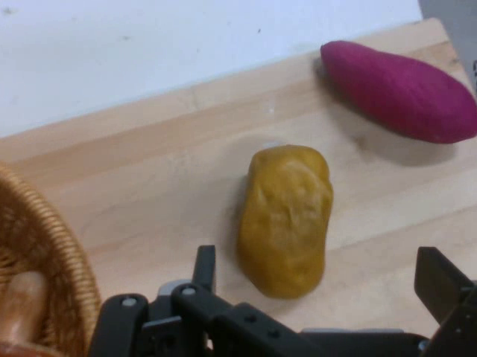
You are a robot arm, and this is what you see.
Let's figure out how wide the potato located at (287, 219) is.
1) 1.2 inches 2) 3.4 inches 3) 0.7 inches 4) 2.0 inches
4
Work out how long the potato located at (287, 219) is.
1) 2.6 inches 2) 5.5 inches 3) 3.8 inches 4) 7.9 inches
3
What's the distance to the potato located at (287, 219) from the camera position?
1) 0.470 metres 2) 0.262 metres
2
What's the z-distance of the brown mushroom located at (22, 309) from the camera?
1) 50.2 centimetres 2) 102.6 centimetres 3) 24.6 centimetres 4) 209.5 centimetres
3
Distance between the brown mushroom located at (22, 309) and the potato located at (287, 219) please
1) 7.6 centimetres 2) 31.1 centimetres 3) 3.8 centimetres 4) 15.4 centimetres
4
